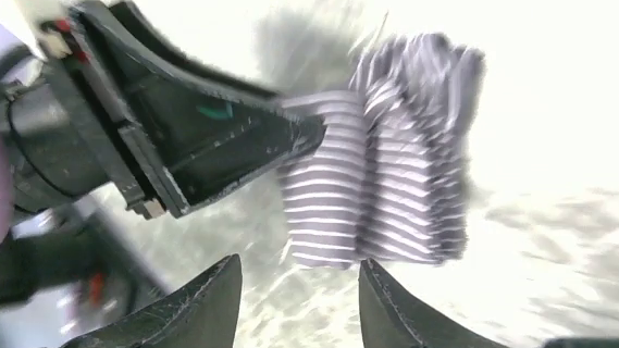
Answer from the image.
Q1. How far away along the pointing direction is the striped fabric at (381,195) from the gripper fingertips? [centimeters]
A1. 7.4

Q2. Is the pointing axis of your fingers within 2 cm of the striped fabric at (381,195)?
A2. Nope

